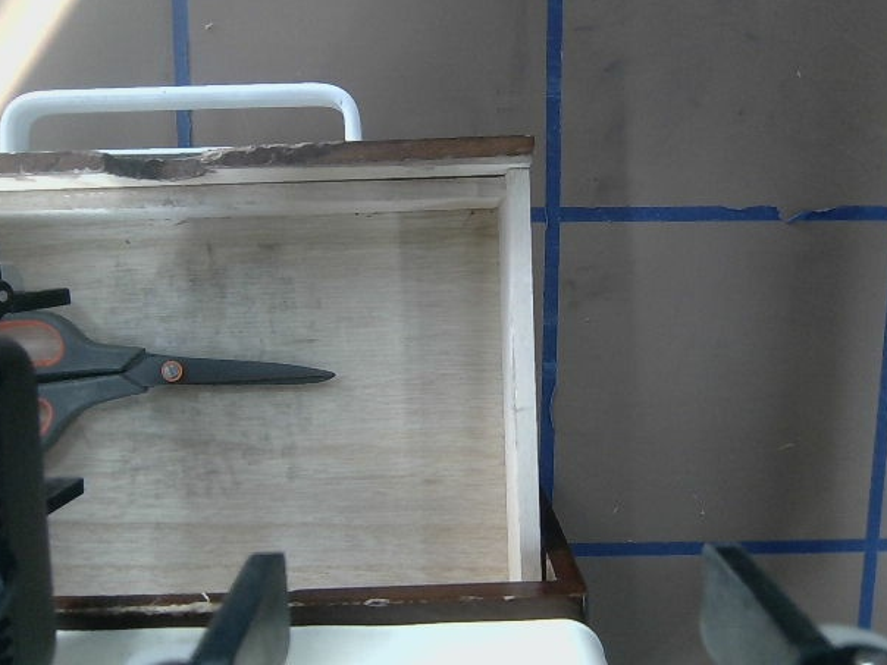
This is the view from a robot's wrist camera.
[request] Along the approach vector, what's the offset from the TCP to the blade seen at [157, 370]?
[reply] 7.1 inches.
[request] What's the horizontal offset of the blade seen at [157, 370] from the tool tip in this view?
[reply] Left 6.0 inches.
